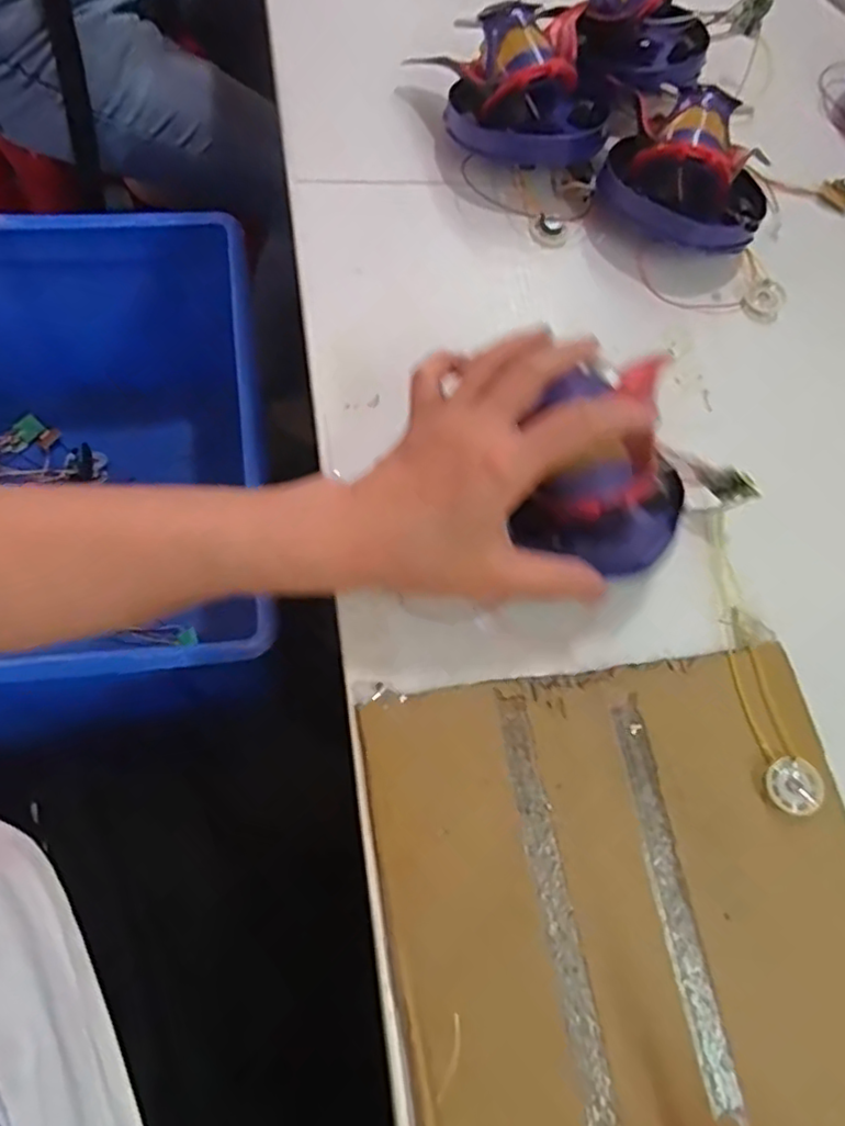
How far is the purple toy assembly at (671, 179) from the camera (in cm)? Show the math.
Endpoints: (603, 164), (768, 164)
True span ≈ 10.8 cm
Span in the image = 768 - 603 = 165 px
Focal length ≈ 680 px
Distance = focal length * true span / span in the image = 680 * 10.8 / 165 = 44.5 cm
